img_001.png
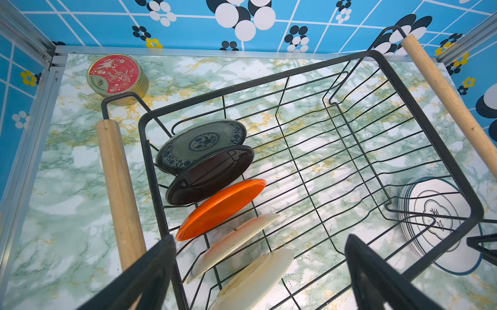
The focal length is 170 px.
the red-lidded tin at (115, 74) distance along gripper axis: 0.32 m.
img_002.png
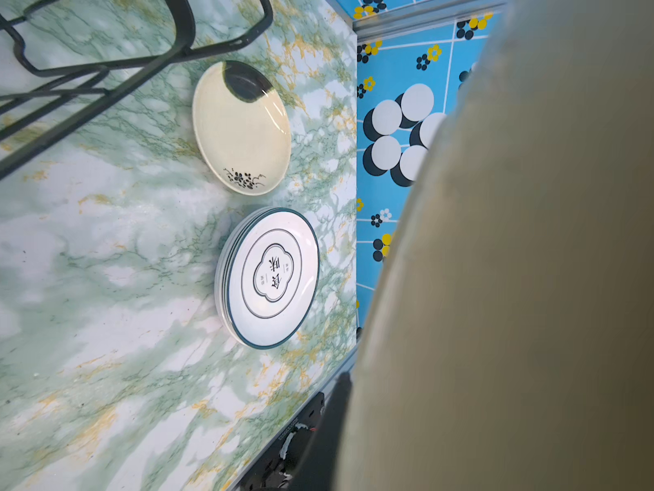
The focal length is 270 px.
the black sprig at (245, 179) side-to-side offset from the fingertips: Left 0.16 m.
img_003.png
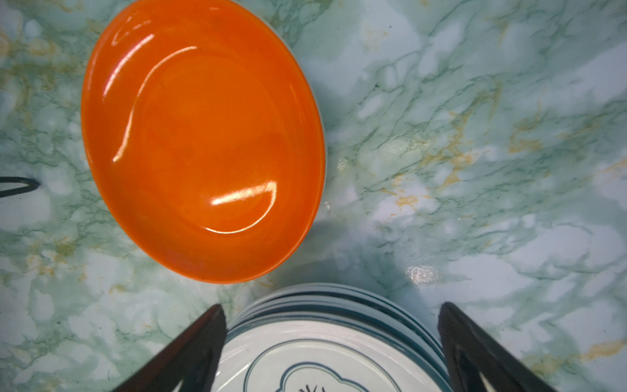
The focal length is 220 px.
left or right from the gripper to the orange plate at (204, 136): Left.
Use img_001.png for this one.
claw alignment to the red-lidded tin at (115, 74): Left 0.29 m / up 0.05 m.
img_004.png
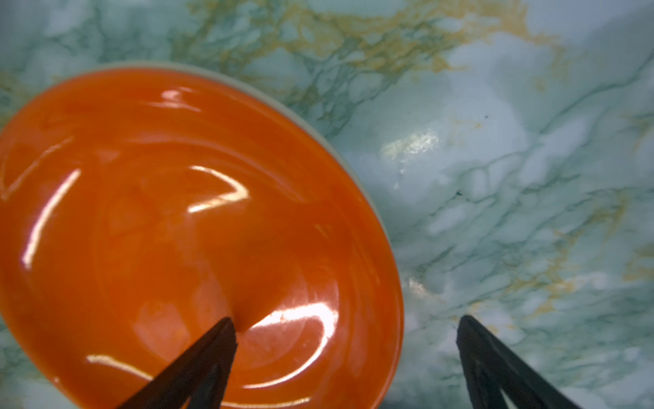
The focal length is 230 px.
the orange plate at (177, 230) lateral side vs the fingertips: Left.
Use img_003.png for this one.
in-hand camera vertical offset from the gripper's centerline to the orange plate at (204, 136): Up 0.05 m.
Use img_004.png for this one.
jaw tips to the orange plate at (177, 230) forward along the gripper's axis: 0.02 m.
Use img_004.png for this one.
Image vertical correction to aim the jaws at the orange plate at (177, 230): Up.
